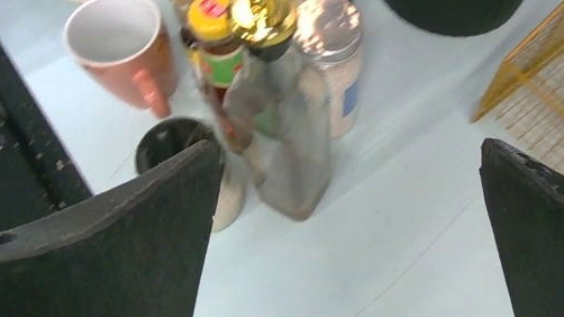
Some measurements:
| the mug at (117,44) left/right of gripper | left |
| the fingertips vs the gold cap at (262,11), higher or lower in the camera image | lower |
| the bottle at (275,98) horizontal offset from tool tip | 0.042m to the left |
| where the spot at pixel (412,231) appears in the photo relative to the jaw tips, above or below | below |
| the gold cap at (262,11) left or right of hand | left |
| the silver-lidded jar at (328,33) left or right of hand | left |
